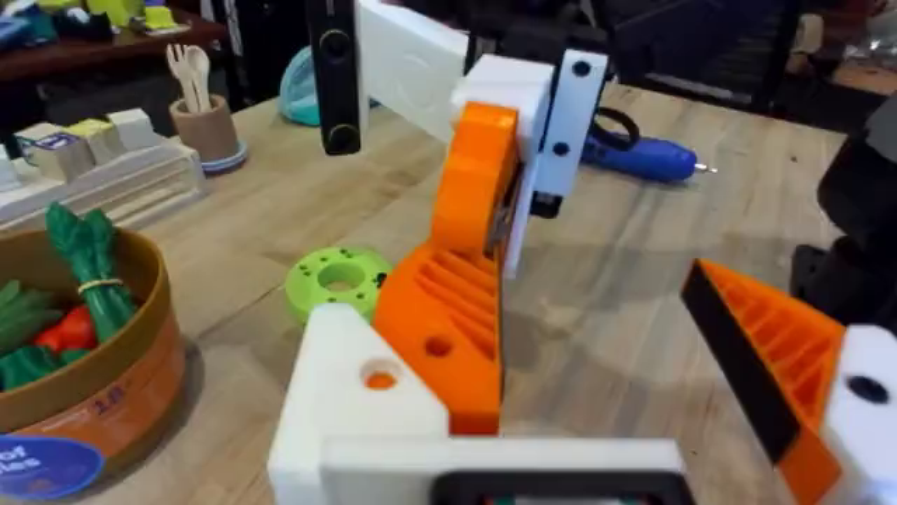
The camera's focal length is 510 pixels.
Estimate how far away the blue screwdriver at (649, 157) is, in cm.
58.5
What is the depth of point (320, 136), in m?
0.662
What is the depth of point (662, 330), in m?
0.413
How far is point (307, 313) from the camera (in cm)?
38.0
